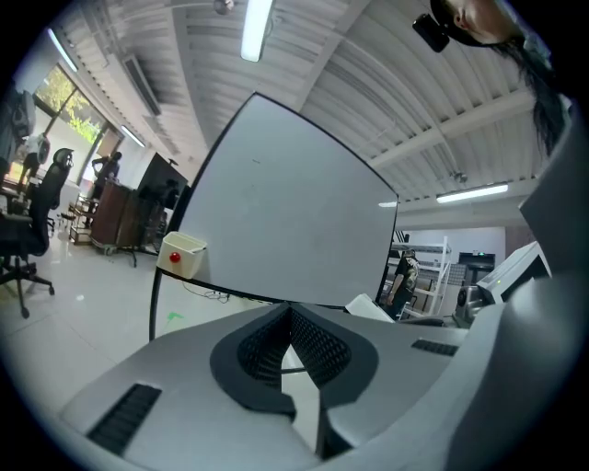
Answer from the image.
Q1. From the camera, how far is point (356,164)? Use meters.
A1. 0.717m.

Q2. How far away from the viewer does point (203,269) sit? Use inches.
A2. 17.9in.

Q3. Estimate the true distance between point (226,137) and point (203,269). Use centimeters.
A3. 52.4cm.

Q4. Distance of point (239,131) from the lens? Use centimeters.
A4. 47.6cm.

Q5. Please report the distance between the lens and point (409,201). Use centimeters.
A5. 305.9cm.

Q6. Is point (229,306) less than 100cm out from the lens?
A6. No.

